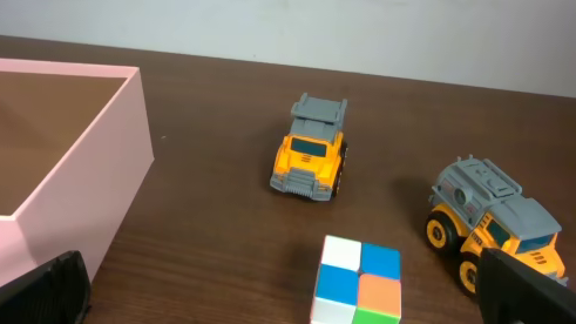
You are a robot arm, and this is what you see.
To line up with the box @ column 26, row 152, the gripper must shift left.
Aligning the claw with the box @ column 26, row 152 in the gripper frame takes 25.8 centimeters to the left and 11.0 centimeters down.
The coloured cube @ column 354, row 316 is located 15.3 centimeters from the end effector's fingertips.
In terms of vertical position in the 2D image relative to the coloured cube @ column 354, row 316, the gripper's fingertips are further up.
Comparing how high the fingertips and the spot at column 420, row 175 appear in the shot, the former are lower.
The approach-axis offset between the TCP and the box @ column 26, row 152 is 27.5 centimeters.
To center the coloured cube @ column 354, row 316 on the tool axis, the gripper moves 4.8 centimeters to the right and 11.8 centimeters down.
